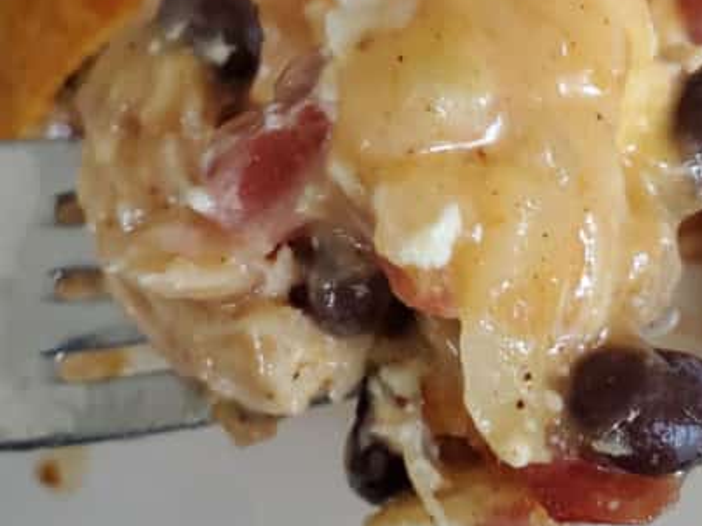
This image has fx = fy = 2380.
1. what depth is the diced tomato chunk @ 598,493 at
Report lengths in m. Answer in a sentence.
I'd say 0.188 metres.
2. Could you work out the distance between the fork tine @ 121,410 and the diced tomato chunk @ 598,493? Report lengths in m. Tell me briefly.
Straight line: 0.045 metres.
